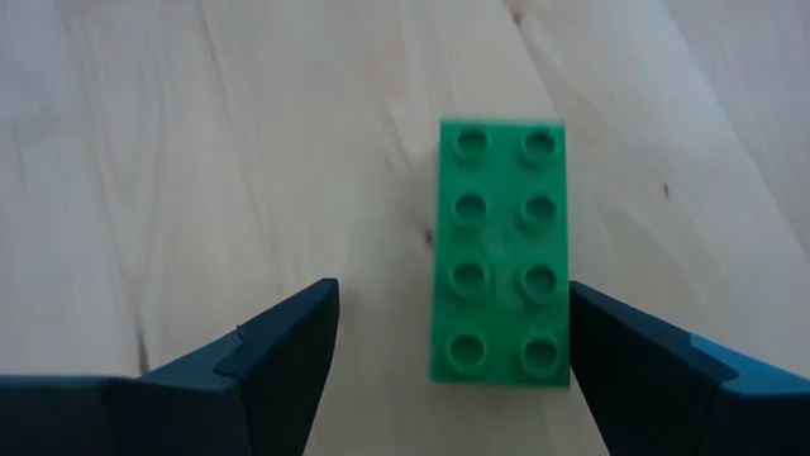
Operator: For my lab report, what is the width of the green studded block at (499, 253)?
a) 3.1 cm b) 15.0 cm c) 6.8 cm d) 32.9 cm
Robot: a
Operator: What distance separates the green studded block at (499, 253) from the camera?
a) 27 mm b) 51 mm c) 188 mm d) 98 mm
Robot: d
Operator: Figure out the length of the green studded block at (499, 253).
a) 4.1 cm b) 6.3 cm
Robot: b
